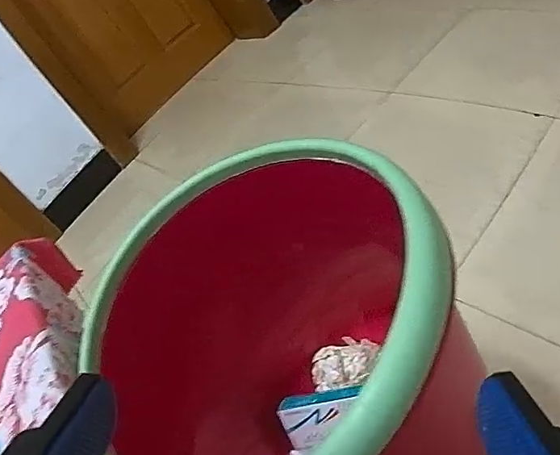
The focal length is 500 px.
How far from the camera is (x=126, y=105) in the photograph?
6.869 ft

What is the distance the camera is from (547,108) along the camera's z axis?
981mm

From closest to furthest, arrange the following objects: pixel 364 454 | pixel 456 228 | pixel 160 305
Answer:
pixel 364 454, pixel 160 305, pixel 456 228

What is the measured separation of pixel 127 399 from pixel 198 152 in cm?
142.4

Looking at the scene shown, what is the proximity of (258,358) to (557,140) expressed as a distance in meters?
0.815

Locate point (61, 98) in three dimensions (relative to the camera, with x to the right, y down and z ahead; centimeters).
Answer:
(-83.3, -49.4, 172.0)

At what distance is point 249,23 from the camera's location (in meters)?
2.177

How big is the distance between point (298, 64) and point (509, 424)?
1.797 metres

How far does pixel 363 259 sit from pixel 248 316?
11.2cm

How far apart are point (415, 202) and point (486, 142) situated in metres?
0.901

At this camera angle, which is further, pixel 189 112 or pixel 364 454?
pixel 189 112

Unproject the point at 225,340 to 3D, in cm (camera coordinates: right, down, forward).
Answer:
(-4.7, 9.7, 41.5)

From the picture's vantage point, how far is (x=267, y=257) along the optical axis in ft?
1.287

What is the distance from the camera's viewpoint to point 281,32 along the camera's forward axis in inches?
82.98

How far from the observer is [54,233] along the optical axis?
183.0 centimetres

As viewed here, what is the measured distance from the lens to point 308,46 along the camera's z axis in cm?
185.5

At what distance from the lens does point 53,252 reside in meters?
0.515

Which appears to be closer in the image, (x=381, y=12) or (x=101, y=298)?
(x=101, y=298)

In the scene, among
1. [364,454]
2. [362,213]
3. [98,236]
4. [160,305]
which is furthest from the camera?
[98,236]

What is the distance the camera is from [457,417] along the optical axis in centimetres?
27.6

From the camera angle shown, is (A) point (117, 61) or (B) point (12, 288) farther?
(A) point (117, 61)

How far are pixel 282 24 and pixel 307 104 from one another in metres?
0.868

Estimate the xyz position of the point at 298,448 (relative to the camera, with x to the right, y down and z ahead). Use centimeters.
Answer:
(1.5, 19.2, 40.0)
